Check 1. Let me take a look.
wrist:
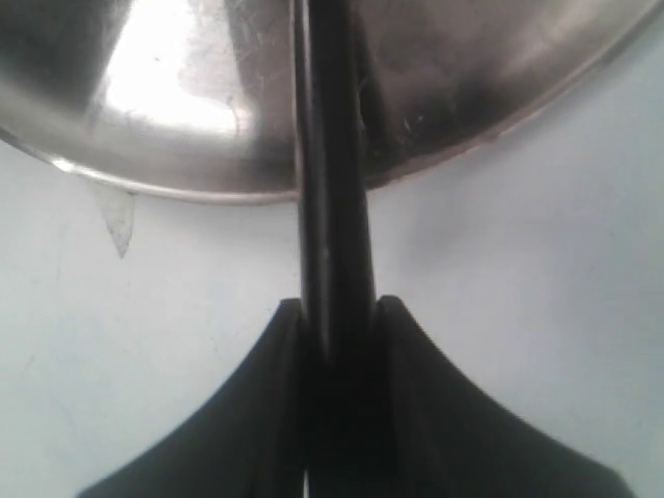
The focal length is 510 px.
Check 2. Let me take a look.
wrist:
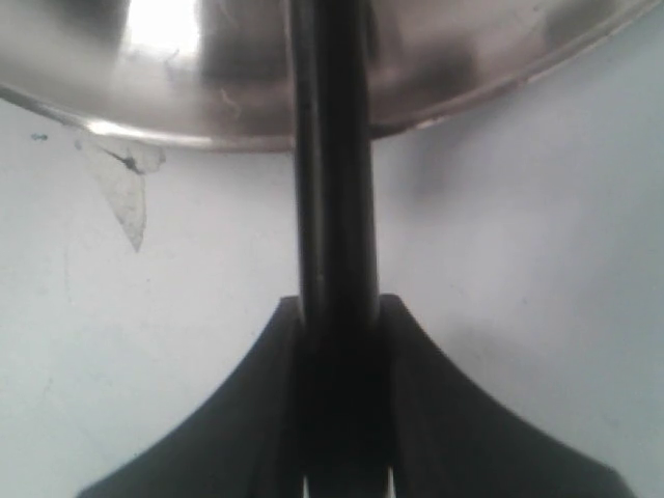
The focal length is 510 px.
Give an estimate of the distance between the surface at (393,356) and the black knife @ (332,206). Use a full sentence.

Between the surface at (393,356) and the black knife @ (332,206), the distance is 3.1 cm.

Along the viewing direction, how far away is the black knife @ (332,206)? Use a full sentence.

Seen from the camera, the black knife @ (332,206) lies at a depth of 9.8 cm.

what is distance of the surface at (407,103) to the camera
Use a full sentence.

The range from the camera to the surface at (407,103) is 12.2 cm.

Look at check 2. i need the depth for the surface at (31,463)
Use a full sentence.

The surface at (31,463) appears at a camera distance of 15.0 cm.

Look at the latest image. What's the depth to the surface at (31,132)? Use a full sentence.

The surface at (31,132) sits 13.5 cm from the camera.

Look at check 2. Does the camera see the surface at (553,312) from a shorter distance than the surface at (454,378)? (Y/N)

N.

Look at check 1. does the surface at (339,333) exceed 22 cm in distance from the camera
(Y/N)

N.

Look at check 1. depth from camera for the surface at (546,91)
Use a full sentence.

The surface at (546,91) has a depth from the camera of 13.3 cm.

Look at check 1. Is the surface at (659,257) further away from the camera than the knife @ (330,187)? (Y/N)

Y.

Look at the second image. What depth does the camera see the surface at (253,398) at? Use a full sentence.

The surface at (253,398) appears at a camera distance of 8.6 cm.

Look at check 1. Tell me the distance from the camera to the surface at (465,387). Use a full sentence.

The surface at (465,387) lies at roughly 8.7 cm from the camera.

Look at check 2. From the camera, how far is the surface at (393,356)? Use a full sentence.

Looking through the camera, the surface at (393,356) is about 9.7 cm away.

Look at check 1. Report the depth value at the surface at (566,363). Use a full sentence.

Measured from the camera, the surface at (566,363) is 15.0 cm away.

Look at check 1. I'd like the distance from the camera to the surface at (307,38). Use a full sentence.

The surface at (307,38) is at a depth of 10.4 cm.

